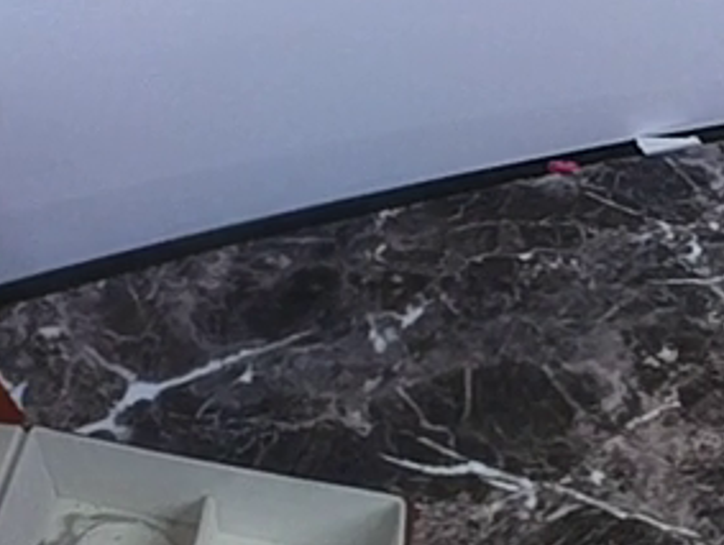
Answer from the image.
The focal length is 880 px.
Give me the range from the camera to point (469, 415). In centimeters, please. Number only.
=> 46.3
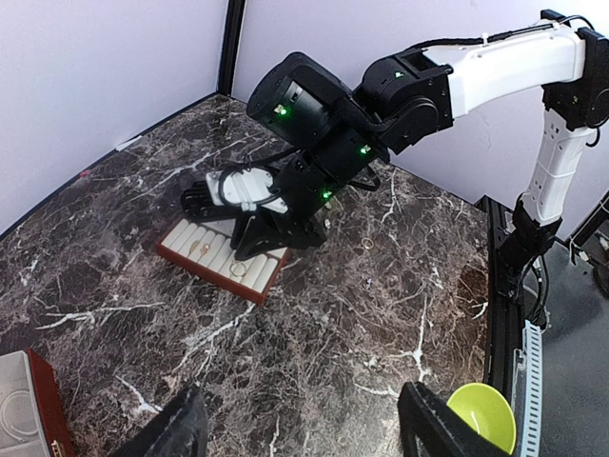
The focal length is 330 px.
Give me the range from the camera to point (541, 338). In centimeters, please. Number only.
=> 43.5
